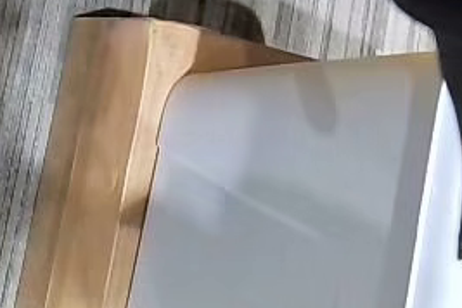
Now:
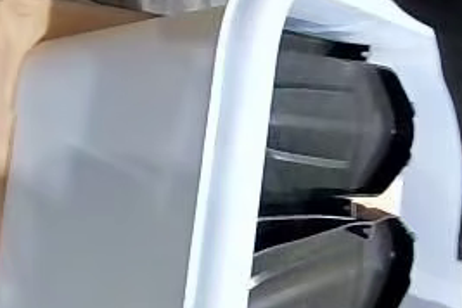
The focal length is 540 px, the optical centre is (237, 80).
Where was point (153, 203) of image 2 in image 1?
[324, 257]
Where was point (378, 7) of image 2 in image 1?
out of view
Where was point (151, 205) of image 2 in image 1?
[322, 259]
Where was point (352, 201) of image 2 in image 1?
out of view
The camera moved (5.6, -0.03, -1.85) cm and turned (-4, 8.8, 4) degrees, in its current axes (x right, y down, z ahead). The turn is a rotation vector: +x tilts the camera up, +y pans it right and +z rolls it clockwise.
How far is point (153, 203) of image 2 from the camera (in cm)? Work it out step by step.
In image 1: (324, 257)
Lens distortion: small
Without the rotation = (324, 257) rotated by (4, -8.8, -4) degrees = (250, 211)
Disparity in x = 250 − 153 = 97 px
Pixels from centre = 250 − 237 = 13 px
Depth = (focal length × move right − pixels from centre × move ahead) / disparity = (540 × 5.6 − 13 × (-1.85)) / 97 = (3024 − (-24.05)) / 97 = 3048.05 / 97 = 31.4 cm
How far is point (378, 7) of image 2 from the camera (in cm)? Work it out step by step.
In image 1: out of view, so can't triangulate
Depth ≈ 34.2 cm
